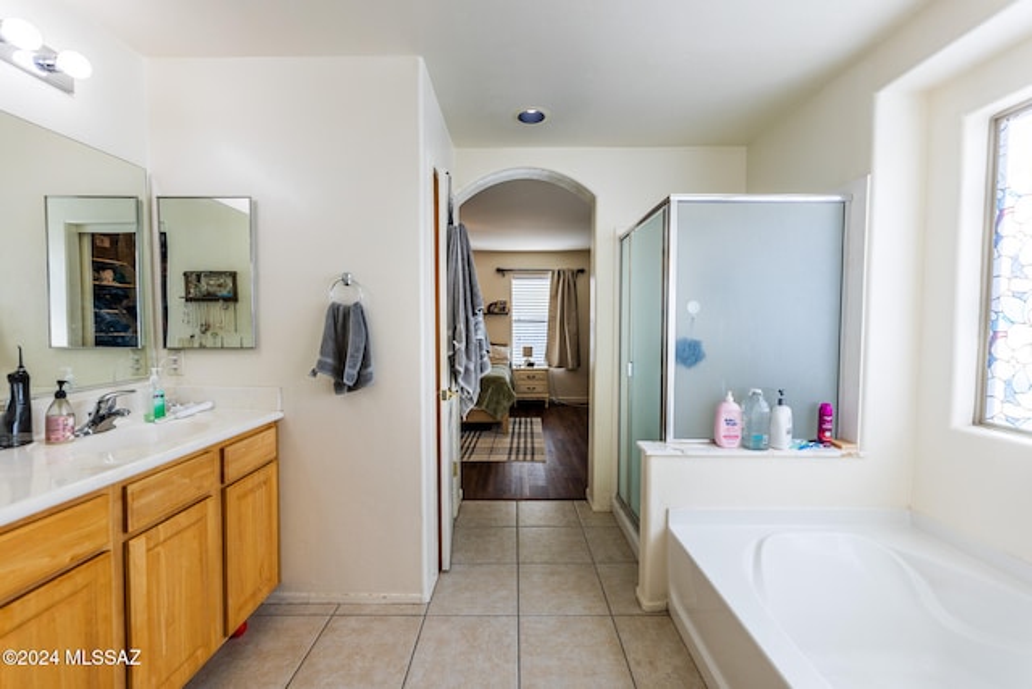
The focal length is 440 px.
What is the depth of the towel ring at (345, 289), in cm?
196.0
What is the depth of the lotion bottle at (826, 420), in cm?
200.6
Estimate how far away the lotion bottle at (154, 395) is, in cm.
177.7
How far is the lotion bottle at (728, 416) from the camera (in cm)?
196.4
